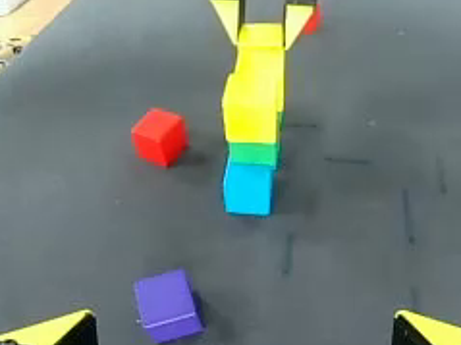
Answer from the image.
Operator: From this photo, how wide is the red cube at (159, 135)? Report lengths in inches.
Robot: 1.6in
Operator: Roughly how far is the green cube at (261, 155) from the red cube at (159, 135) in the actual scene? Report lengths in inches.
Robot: 3.4in
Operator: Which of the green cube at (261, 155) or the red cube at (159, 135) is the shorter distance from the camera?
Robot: the green cube
